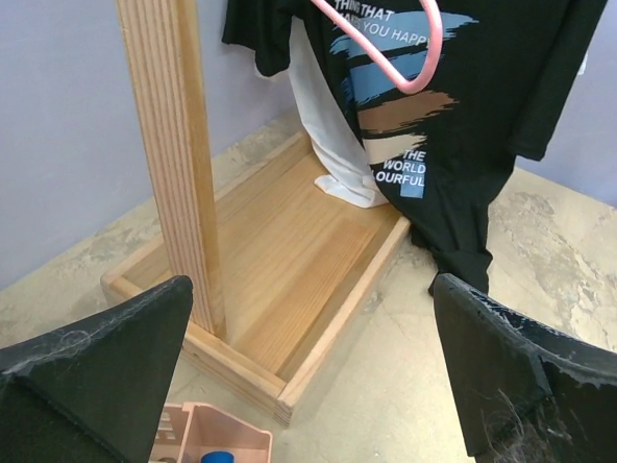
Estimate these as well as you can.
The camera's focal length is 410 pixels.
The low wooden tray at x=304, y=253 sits 39.6 cm from the gripper's fingertips.
